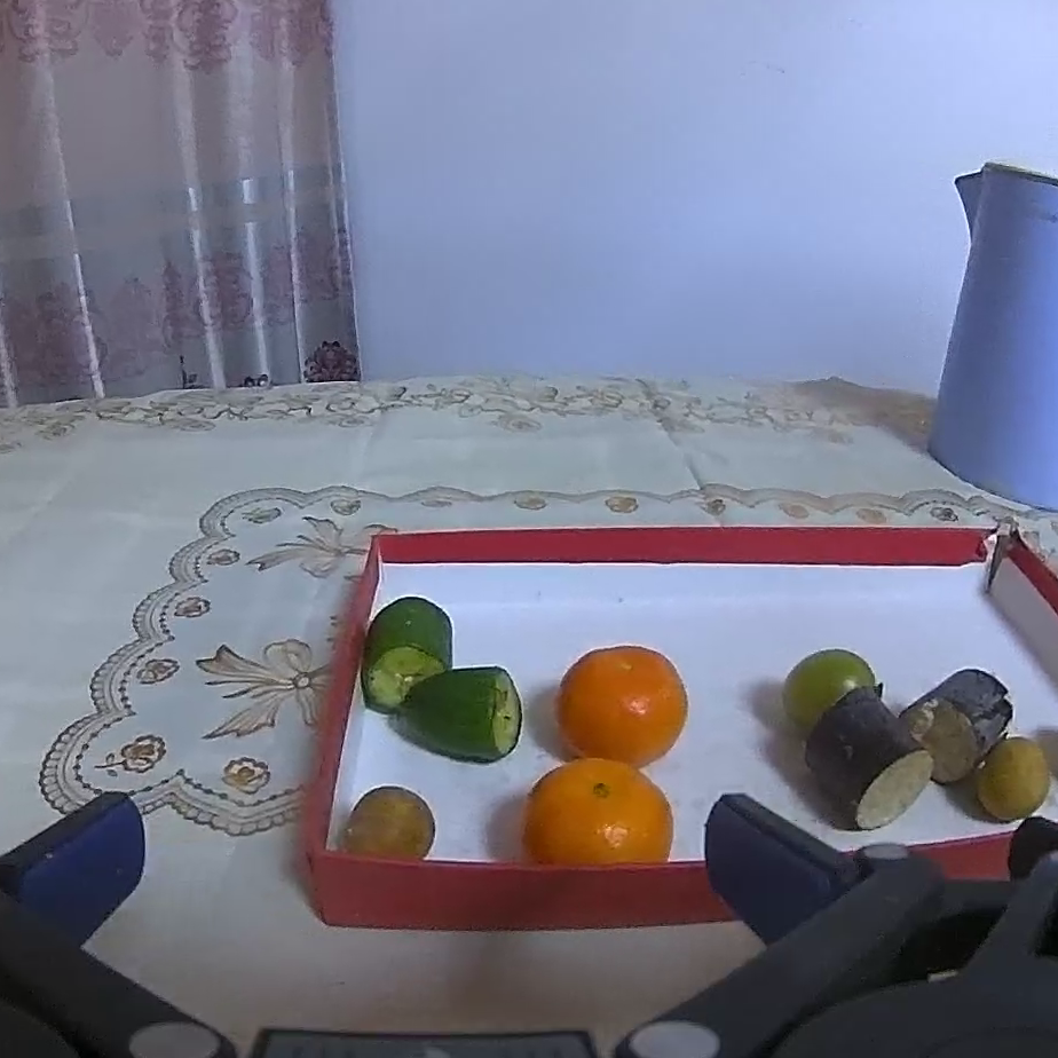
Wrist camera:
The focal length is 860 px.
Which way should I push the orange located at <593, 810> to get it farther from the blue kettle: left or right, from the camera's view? left
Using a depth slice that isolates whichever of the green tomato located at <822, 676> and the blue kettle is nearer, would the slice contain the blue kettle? no
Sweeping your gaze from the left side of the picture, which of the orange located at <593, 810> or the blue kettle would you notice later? the blue kettle
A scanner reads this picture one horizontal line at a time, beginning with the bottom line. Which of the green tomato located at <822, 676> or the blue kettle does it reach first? the green tomato
